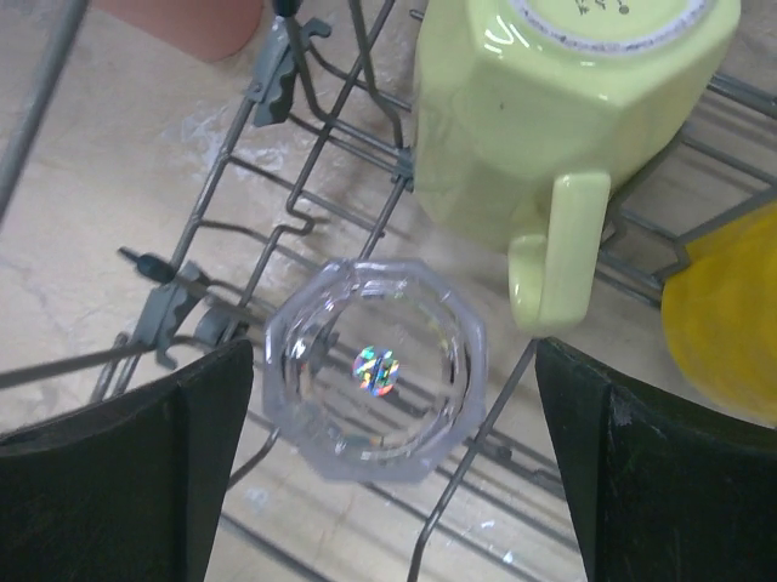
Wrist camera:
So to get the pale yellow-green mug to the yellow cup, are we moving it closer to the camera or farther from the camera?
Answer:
farther
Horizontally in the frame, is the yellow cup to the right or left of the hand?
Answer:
right
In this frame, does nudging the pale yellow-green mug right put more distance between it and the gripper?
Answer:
Yes.
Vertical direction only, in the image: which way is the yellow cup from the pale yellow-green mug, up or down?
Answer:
down
